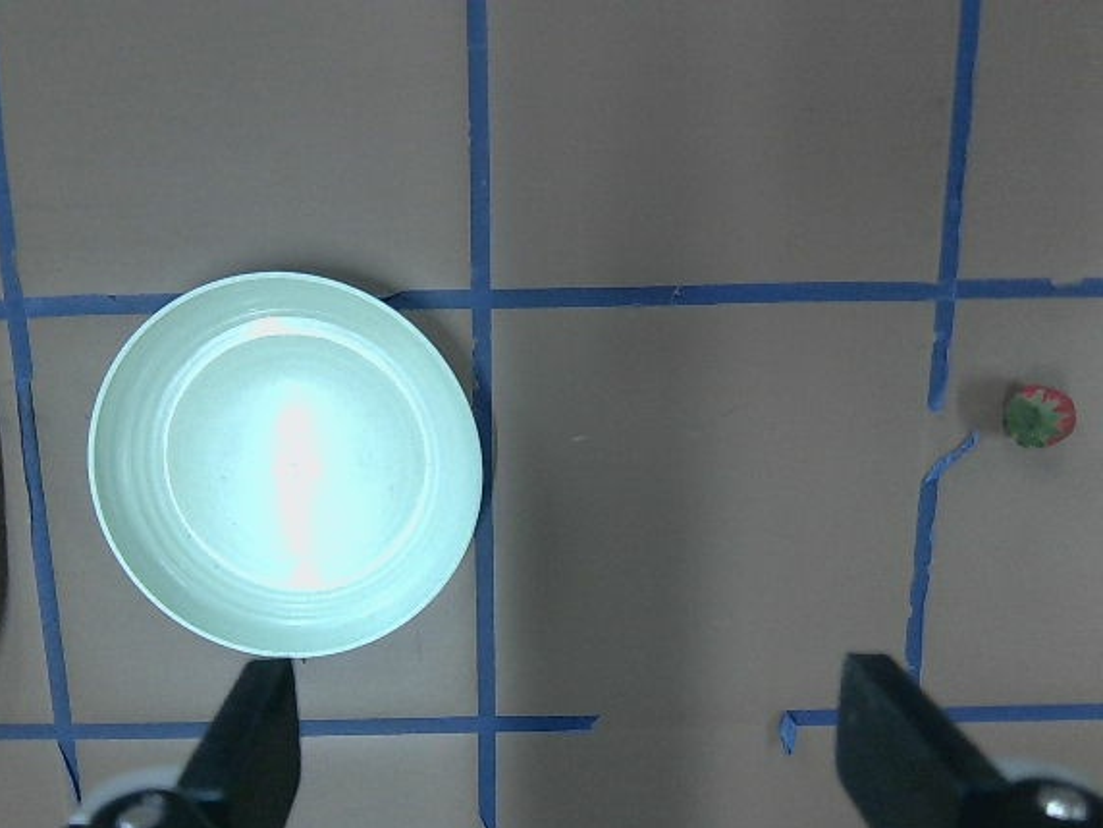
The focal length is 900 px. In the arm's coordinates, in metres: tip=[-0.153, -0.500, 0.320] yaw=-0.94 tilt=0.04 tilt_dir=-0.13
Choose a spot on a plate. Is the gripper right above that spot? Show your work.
Plate: at (286, 452)
Spot straight below the gripper: (521, 425)
Gap right in the image ~ -0.123 m
Gap up in the image ~ -0.012 m
Image right, in the arm's axes = (cos(yaw), sin(yaw)) = (cos(-0.94), sin(-0.94)) = (0.590, -0.808)
Image up, in the arm's axes = (-sin(yaw), cos(yaw)) = (0.808, 0.590)
Move = gap right * image right + gap up * image up = -0.123 * (0.590, -0.808) + (-0.012) * (0.808, 0.590) = (-0.082, 0.092) m
New position = tip + move = (-0.153, -0.500) + (-0.082, 0.092) = (-0.235, -0.408) m
Length of the move = sqrt((-0.082)**2 + 0.092**2) = 0.123 m
Lined up (within 0.02 m)? 0.123 >= 0.02, so no
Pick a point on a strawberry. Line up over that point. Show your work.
Strawberry: at (1040, 415)
Spot straight below the gripper: (521, 425)
Gap right in the image ~ 0.258 m
Gap up in the image ~ 0.004 m
Image right, in the arm's axes = (cos(yaw), sin(yaw)) = (cos(-0.94), sin(-0.94)) = (0.590, -0.808)
Image up, in the arm's axes = (-sin(yaw), cos(yaw)) = (0.808, 0.590)
Move = gap right * image right + gap up * image up = 0.258 * (0.590, -0.808) + 0.004 * (0.808, 0.590) = (0.155, -0.206) m
New position = tip + move = (-0.153, -0.500) + (0.155, -0.206) = (0.002, -0.706) m
Length of the move = sqrt(0.155**2 + (-0.206)**2) = 0.258 m
Lined up to begin with (within 0.02 m)? 0.258 >= 0.02, so no
